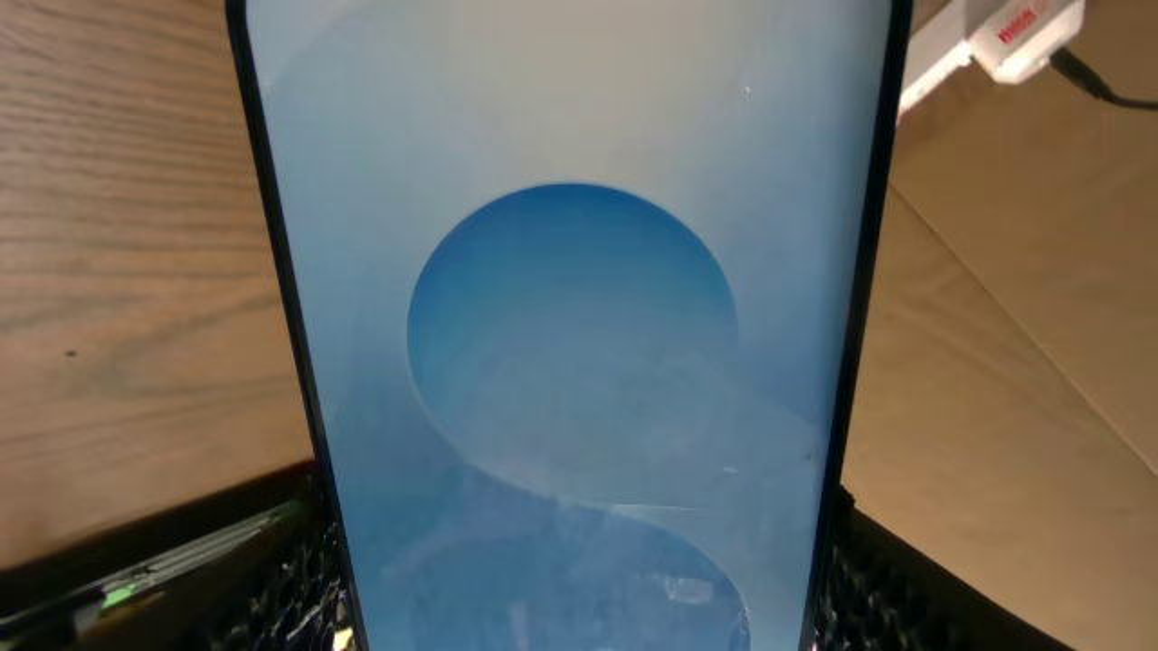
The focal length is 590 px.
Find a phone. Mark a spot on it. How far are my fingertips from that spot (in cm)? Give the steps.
Where the fingertips would meet: at (577, 534), depth ≈ 9.5 cm
Phone: at (572, 178), depth ≈ 7.3 cm
Forward = object depth − fingertip depth = 7.3 − 9.5 = -2.2 cm
Right of the fingertips ≈ 0.0 cm
Down from the fingertips ≈ -5.2 cm
Total distance = √(forward² + right² + down²) = √((-2.2)² + 0.0² + (-5.2)²) = 5.6 cm
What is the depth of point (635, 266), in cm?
7.6
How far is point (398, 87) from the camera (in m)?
0.069
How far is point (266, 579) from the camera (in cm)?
6.9
